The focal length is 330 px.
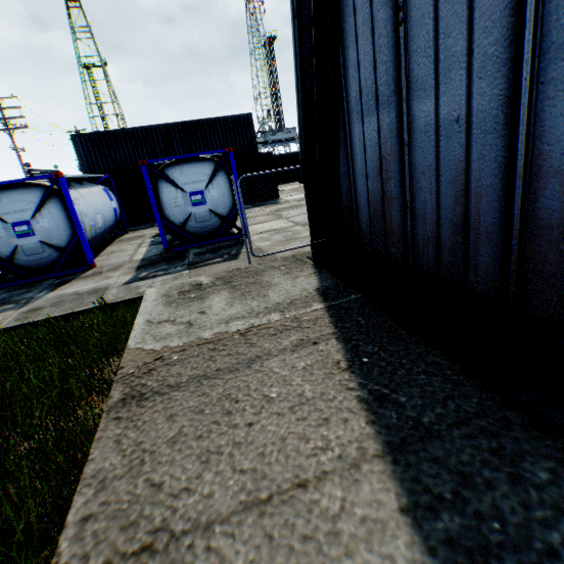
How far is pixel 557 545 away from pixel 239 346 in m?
2.81

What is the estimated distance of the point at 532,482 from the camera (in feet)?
6.03

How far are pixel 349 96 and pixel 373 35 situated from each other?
31.4 inches

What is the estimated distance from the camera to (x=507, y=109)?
2221 mm

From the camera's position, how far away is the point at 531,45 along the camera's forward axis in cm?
196

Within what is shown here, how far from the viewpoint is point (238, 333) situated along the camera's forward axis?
13.1 ft

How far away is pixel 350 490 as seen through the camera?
1976 mm

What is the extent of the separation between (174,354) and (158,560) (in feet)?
7.07

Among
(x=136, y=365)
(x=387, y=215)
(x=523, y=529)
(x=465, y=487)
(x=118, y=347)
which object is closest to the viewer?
(x=523, y=529)

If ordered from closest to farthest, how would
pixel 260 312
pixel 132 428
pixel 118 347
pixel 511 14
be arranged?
pixel 511 14, pixel 132 428, pixel 260 312, pixel 118 347

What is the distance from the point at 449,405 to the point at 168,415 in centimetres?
225

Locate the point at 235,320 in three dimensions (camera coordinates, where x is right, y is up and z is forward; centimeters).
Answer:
(-61, -49, 434)

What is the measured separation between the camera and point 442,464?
6.65 ft

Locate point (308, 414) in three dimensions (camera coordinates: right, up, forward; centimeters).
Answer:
(21, -102, 259)

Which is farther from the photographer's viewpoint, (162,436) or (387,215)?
(387,215)

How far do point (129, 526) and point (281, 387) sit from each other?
1.38 metres

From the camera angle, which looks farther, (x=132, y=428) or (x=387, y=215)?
(x=387, y=215)

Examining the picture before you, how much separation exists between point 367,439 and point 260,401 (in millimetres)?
944

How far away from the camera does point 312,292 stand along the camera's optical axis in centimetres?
477

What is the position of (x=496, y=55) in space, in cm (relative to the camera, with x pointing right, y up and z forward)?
(151, 160, 219)

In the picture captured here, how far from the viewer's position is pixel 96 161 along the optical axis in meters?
22.1

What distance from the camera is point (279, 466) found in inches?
87.0

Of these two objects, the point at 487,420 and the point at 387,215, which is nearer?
the point at 487,420
